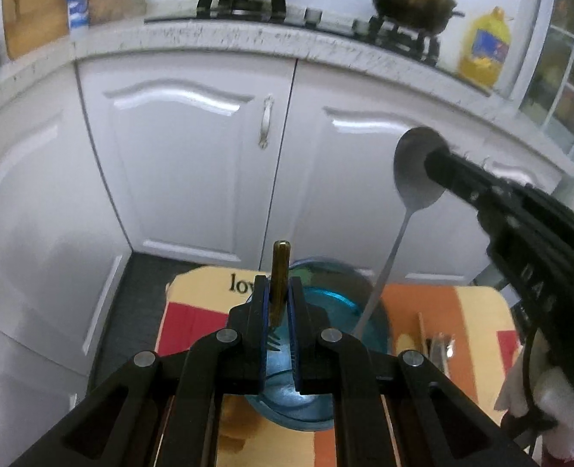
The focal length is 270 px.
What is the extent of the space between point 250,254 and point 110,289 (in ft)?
1.51

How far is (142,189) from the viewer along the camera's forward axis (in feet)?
1.99

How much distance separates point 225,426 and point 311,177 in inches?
19.28

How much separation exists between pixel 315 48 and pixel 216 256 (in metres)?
0.65

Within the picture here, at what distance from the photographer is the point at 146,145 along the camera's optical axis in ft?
1.65

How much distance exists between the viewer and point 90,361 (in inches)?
21.22

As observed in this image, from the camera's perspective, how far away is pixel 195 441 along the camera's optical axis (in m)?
0.04

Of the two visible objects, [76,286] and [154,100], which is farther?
[76,286]

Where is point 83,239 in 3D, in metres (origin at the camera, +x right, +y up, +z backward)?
(-0.506, -0.020, -0.519)

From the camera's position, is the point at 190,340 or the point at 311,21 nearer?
the point at 190,340

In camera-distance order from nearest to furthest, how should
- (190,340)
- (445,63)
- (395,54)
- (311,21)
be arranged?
(190,340), (395,54), (311,21), (445,63)

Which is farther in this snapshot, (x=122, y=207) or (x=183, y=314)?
(x=122, y=207)

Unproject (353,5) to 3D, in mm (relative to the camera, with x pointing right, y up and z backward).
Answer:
(248, 793, -653)

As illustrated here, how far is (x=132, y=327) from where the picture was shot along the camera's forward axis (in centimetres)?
69.3

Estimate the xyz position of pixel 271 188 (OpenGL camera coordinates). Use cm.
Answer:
(-3.5, 10.2, -59.5)

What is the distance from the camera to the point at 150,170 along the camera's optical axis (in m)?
0.56

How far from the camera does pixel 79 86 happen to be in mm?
368

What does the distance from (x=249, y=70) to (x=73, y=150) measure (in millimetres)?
416

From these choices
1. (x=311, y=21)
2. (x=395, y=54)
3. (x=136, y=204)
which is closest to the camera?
(x=395, y=54)

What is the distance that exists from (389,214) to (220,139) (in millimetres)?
444

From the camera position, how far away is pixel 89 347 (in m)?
0.54

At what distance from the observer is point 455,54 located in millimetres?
713

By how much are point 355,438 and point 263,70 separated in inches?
18.55
